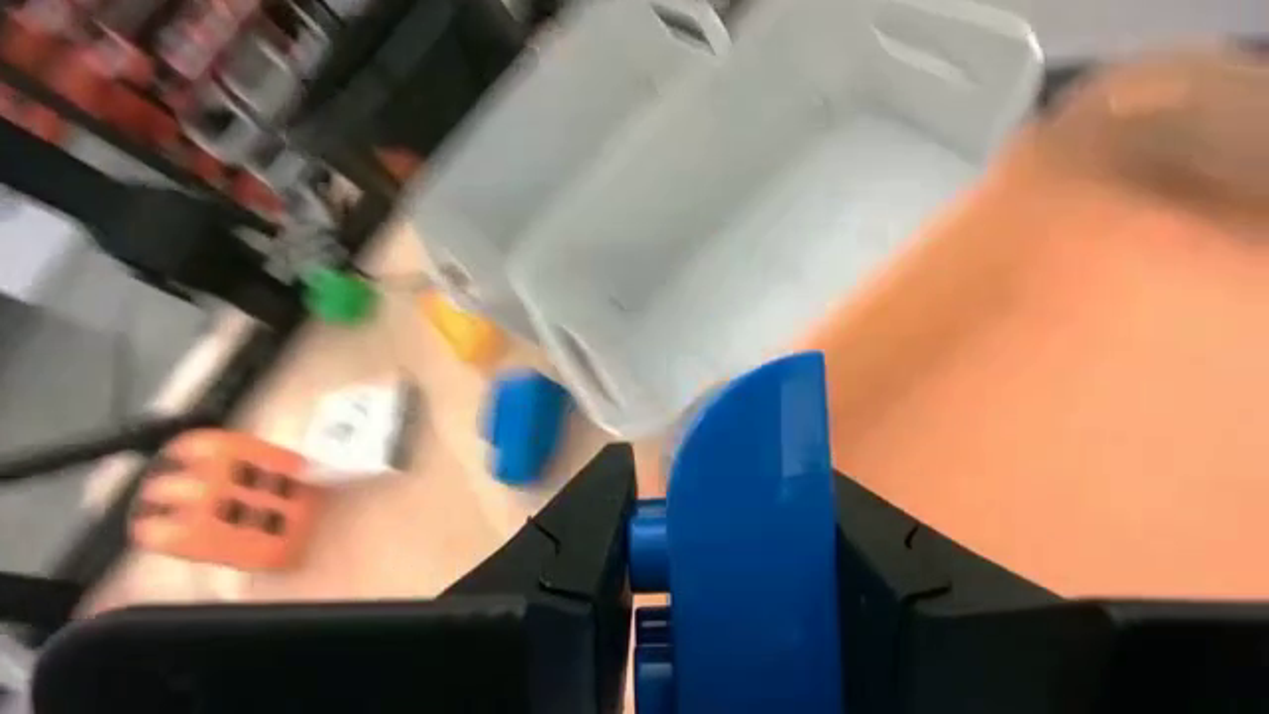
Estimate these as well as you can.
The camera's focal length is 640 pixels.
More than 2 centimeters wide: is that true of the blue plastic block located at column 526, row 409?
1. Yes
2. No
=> 1
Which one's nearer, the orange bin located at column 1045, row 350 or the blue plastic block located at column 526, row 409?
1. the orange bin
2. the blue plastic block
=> 1
